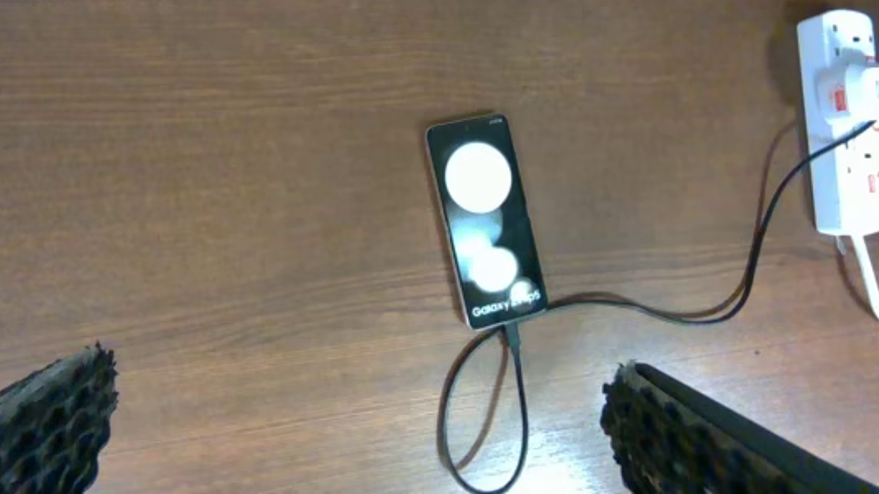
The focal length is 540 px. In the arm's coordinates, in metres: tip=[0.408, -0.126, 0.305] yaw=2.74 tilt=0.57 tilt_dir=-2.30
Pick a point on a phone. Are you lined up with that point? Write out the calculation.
Phone: pixel (467, 142)
Where the gripper would land: (285, 273)
Error right in the picture ≈ 0.140 m
Error up in the picture ≈ 0.105 m
Picture right, in the arm's axes = (cos(yaw), sin(yaw)) = (cos(2.74), sin(2.74)) = (-0.920, 0.391)
Picture up, in the arm's axes = (-sin(yaw), cos(yaw)) = (-0.391, -0.920)
Move = error right × picture right + error up × picture up = 0.140 × (-0.920, 0.391) + 0.105 × (-0.391, -0.920) = (-0.170, -0.042) m
Goal = tip + move = (0.408, -0.126) + (-0.170, -0.042) = (0.238, -0.168) m
Length of the move = √((-0.170)² + (-0.042)²) = 0.175 m
Lined up (within 0.02 m)? 0.175 ≥ 0.02, so no
